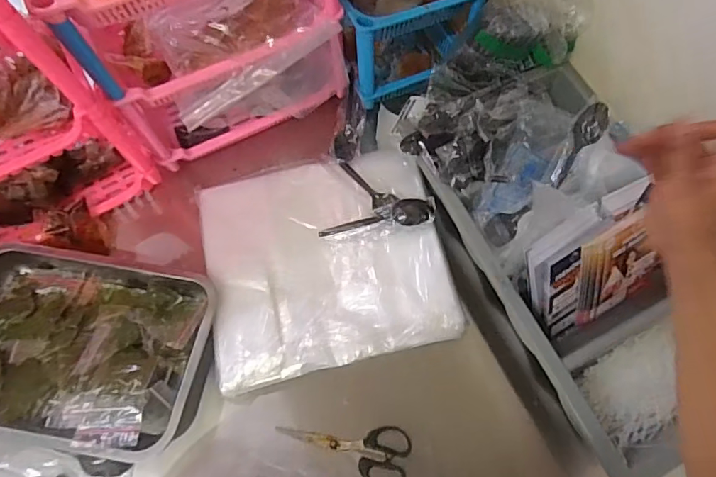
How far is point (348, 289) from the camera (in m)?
0.63
